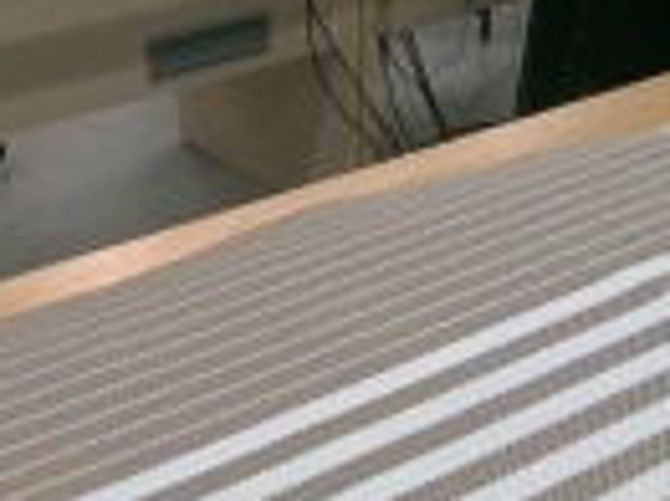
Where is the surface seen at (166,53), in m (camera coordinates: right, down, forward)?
(-0.250, -0.290, 1.629)

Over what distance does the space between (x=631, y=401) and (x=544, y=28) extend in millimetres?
1306

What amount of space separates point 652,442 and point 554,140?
0.324 m

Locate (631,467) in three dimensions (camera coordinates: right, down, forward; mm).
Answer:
(87, 66, 364)

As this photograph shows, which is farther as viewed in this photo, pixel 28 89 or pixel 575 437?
pixel 28 89

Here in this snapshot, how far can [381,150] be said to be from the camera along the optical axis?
1.916m

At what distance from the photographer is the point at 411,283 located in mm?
474

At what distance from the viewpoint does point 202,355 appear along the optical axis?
16.57 inches

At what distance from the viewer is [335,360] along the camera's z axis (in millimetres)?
419

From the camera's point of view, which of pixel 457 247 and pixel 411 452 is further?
pixel 457 247

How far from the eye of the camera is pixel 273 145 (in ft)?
6.712

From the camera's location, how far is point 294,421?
383 mm

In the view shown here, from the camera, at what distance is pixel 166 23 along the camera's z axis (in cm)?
160.6

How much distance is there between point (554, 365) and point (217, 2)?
4.305 feet

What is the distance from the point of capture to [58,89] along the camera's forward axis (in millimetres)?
1544

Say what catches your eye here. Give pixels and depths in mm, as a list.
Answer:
- striped placemat (319,401): 396 mm

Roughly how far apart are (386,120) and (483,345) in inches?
58.64

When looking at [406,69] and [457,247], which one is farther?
[406,69]
